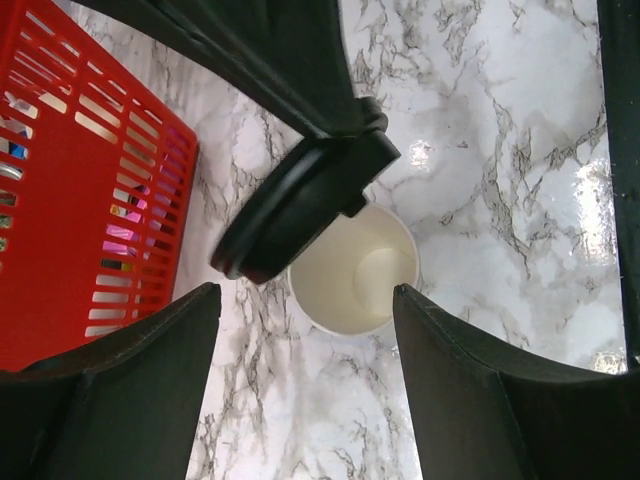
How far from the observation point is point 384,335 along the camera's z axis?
0.34m

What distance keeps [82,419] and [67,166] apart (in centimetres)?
29.7

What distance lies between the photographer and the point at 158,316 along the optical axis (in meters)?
0.11

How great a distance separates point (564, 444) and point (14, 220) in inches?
12.90

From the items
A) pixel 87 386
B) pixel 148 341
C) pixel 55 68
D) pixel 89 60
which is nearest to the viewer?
pixel 87 386

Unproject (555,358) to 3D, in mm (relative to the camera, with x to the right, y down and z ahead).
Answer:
(175, 86, 292)

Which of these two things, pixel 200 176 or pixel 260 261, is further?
pixel 200 176

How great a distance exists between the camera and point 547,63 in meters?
0.33

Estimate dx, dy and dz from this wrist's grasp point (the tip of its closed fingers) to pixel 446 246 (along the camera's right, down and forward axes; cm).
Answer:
(11.3, -1.7, 18.8)

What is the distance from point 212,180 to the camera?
449 mm

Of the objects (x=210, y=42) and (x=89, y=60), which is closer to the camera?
(x=210, y=42)

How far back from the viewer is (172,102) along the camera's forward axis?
0.50m

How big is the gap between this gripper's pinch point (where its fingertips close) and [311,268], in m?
0.14

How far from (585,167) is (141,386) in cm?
34.6

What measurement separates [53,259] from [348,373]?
0.840 feet

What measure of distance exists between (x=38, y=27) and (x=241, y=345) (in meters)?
0.30

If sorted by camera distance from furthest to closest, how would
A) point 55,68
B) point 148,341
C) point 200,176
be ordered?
point 200,176 > point 55,68 > point 148,341

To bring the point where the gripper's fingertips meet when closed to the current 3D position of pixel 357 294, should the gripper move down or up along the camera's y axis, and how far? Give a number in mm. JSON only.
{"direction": "down", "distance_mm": 27}

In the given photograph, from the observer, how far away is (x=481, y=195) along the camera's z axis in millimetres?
334

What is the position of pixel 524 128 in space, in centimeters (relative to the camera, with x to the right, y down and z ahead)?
(17.2, -9.9, 33.1)

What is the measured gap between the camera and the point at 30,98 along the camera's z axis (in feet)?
0.88

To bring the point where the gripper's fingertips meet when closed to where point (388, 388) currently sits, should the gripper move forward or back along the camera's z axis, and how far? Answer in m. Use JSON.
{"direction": "forward", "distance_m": 0.185}

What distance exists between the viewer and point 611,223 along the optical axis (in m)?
0.29

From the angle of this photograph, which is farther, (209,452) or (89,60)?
(209,452)

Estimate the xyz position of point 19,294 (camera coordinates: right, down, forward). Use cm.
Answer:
(-21.3, 3.5, 27.3)

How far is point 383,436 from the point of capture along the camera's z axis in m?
0.33

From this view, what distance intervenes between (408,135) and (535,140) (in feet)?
0.35
